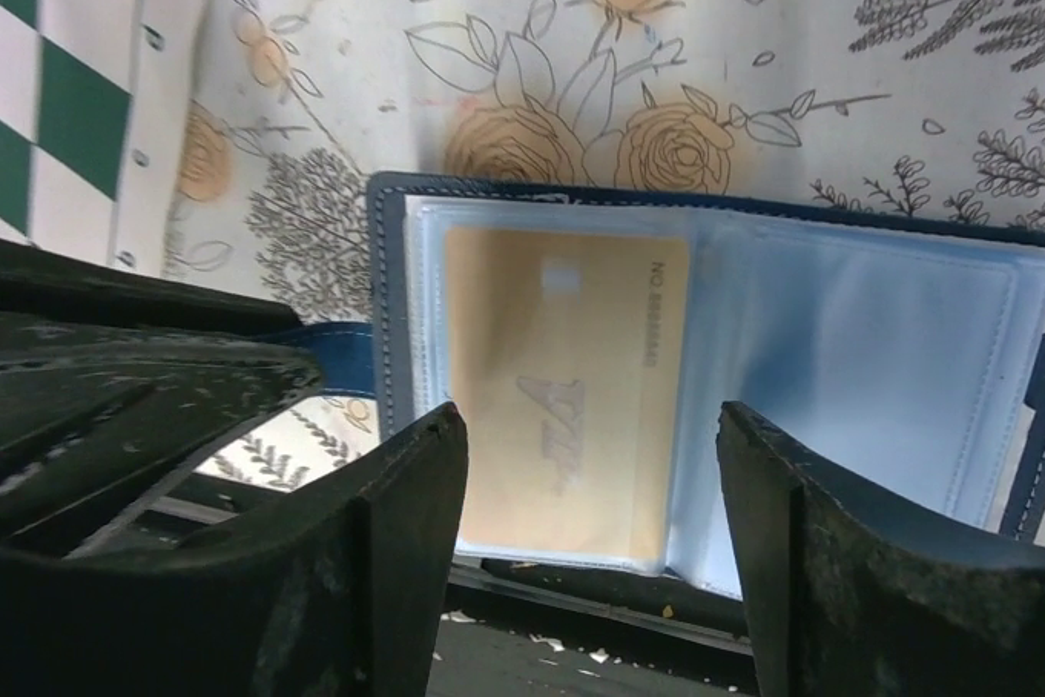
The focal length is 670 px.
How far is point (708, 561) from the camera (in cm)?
16.5
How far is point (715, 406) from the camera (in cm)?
15.1
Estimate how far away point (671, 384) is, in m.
0.151
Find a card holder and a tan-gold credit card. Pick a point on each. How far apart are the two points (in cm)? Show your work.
Card holder: pixel (898, 332), depth: about 13.3 cm
Tan-gold credit card: pixel (563, 301), depth: about 14.8 cm
Difference across the image: about 6.8 cm
Depth difference = 14.8 - 13.3 = 1.5 cm
Straight-line distance = sqrt(difference across the image^2 + depth difference^2) = sqrt(6.8^2 + 1.5^2) = 7.0 cm
